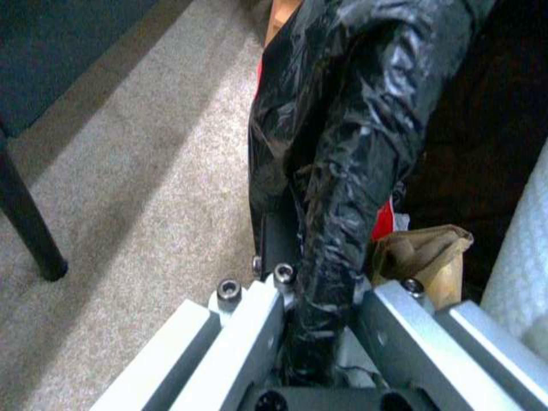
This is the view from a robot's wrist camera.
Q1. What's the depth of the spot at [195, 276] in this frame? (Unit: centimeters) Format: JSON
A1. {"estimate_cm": 41.3}

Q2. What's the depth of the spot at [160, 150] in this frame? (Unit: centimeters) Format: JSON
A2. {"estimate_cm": 50.2}

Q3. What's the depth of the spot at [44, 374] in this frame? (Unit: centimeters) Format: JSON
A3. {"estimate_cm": 31.4}

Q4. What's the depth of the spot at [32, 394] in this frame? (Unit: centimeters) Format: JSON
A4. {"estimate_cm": 30.3}

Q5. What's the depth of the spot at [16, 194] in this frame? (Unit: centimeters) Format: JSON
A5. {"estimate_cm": 27.3}

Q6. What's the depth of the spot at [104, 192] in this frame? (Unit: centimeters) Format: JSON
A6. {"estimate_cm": 43.5}

